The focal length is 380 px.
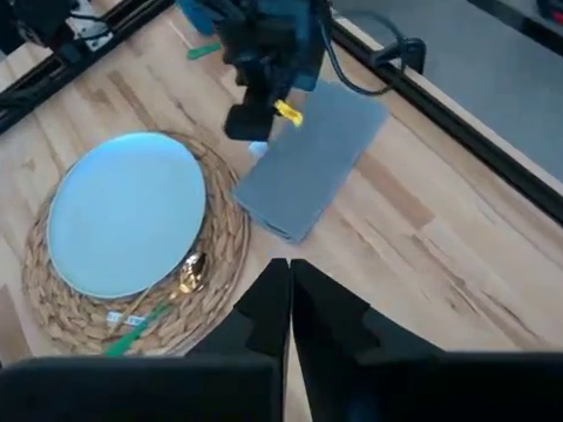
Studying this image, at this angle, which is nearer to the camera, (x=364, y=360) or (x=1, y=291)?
(x=364, y=360)

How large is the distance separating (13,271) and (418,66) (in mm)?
727

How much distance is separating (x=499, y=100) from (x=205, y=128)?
129.6cm

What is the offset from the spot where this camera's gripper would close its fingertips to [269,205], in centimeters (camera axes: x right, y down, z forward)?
(-2.0, -2.6, 41.9)

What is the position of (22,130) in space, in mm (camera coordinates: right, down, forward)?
(-506, -157, 706)

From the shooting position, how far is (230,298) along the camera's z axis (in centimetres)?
51.1

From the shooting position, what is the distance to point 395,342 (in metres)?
0.063

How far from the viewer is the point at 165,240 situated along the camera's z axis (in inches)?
21.51

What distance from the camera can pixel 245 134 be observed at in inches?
18.65

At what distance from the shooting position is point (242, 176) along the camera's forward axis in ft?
1.892

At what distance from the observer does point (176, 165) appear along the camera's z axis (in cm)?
58.1

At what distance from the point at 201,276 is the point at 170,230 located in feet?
0.294

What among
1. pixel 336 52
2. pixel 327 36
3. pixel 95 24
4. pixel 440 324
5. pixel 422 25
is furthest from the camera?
pixel 422 25

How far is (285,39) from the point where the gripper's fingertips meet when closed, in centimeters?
33.8

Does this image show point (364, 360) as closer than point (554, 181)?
Yes

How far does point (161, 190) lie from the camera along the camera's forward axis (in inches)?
22.67

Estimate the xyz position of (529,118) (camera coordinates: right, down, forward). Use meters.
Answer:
(0.893, -0.333, 1.433)

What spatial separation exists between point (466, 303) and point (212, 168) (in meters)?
0.386

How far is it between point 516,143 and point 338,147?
113.5 cm

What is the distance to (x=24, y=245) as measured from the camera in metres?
0.609

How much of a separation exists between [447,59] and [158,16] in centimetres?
125.4

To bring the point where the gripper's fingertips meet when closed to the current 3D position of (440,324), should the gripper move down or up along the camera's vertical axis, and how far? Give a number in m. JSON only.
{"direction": "down", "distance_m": 0.115}

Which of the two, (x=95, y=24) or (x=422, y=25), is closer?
(x=95, y=24)

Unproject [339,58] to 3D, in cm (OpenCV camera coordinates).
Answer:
(9.3, -24.8, 62.4)

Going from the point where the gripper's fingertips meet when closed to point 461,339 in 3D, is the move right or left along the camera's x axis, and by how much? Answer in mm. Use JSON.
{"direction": "right", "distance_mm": 204}

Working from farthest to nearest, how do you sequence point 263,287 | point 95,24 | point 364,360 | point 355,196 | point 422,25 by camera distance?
point 422,25 → point 95,24 → point 355,196 → point 263,287 → point 364,360

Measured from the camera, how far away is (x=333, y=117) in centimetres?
58.3
